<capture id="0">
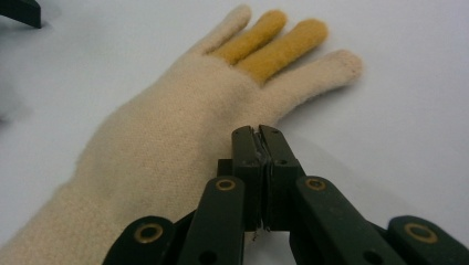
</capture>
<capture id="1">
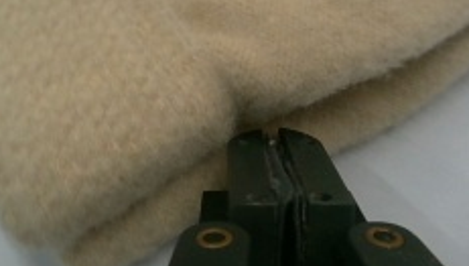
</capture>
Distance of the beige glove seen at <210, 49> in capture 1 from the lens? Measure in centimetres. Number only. 9
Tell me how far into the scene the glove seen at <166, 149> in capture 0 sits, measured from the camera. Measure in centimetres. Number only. 10
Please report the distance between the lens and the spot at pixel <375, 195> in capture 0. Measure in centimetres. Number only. 10
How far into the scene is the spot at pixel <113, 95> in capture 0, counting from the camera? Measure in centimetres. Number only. 15
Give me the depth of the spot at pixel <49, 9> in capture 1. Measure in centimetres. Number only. 9
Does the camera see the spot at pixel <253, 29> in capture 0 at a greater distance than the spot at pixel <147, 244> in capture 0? Yes
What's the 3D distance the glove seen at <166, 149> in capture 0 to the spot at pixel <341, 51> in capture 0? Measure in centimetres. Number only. 10
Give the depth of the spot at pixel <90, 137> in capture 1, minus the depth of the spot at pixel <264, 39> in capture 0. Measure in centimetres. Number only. -6
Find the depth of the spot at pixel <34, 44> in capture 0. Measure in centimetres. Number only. 19
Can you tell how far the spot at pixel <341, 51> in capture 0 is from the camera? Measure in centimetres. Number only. 12
